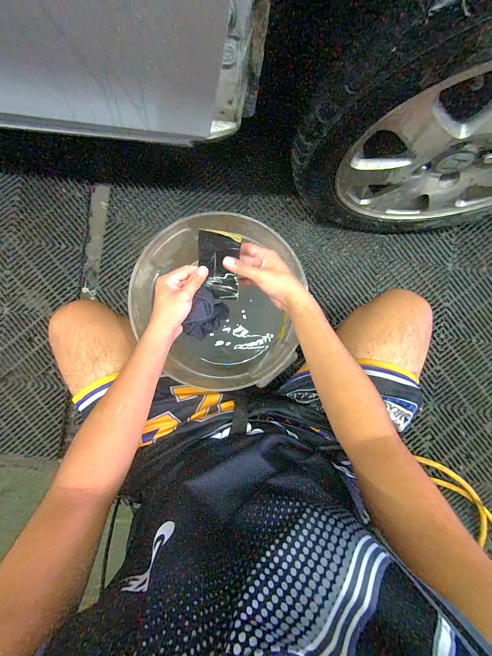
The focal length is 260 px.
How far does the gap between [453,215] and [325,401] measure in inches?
23.37

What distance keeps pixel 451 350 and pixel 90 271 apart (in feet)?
3.474

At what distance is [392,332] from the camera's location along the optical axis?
45.5 centimetres

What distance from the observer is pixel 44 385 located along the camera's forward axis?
744 mm

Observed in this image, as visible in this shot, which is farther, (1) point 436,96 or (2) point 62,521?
(1) point 436,96

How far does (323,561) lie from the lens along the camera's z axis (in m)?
0.217

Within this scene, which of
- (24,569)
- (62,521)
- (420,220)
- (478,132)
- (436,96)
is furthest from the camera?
(420,220)

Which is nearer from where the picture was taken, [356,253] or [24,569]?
[24,569]

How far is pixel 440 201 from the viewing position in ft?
1.902

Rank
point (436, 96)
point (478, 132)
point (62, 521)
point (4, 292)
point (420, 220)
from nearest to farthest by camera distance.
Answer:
point (62, 521)
point (436, 96)
point (478, 132)
point (420, 220)
point (4, 292)

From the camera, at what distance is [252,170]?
0.728 m

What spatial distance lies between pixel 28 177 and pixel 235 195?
0.581 metres

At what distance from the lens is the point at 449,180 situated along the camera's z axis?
51.7 centimetres

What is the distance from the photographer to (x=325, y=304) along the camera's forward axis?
748 millimetres

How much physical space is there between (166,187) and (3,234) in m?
0.482

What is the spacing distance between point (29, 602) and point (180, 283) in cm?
38.1

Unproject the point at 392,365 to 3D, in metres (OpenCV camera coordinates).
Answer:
(0.247, 0.063, 0.438)

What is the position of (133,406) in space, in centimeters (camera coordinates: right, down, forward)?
(-16.2, 11.2, 37.2)

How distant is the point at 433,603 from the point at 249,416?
0.944ft

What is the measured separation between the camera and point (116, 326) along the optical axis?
0.486 meters

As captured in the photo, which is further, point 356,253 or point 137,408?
point 356,253

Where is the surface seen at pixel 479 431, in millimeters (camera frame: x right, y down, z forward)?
(650, 289, 724)

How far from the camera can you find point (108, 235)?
2.479ft
